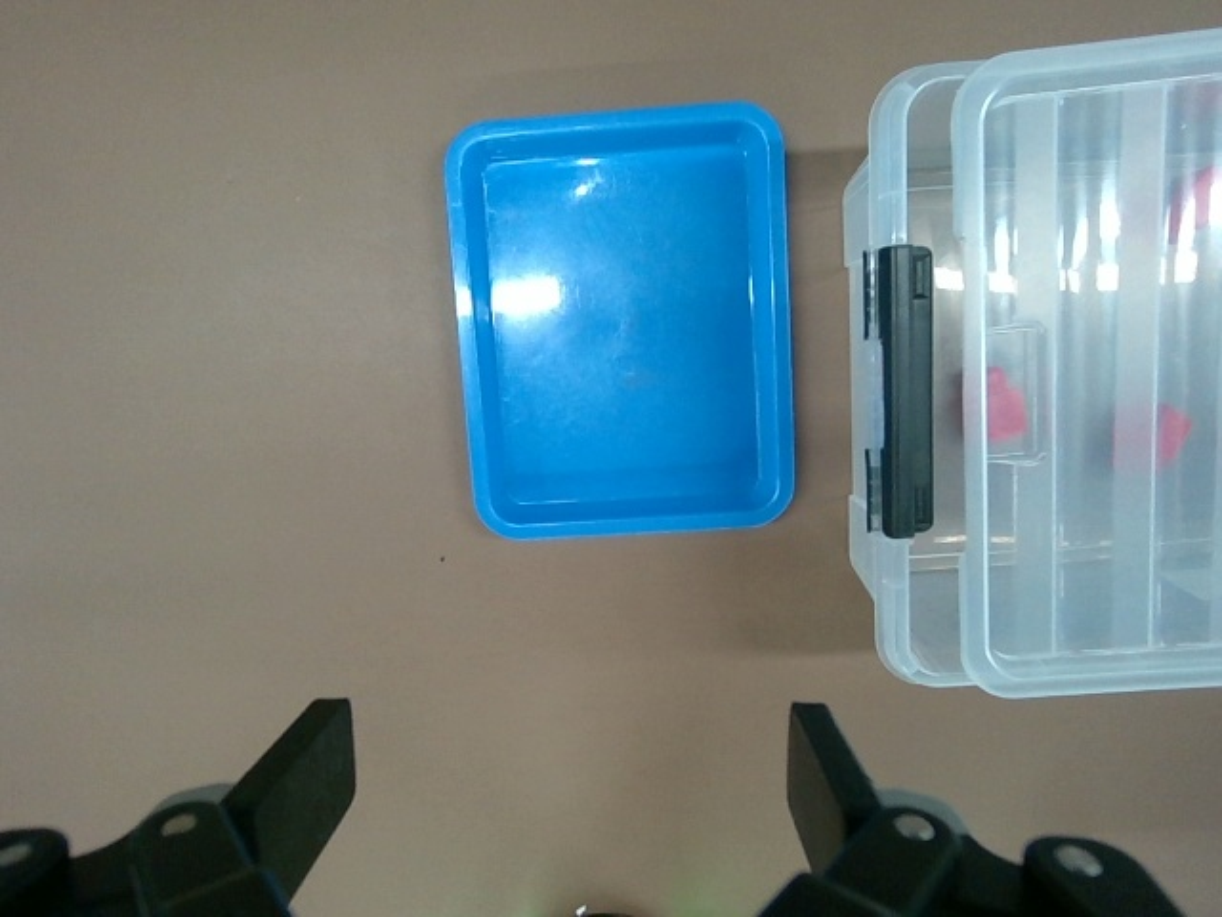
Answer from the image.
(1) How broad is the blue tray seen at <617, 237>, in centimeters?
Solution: 26.4 cm
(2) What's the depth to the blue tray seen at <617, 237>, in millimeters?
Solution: 608 mm
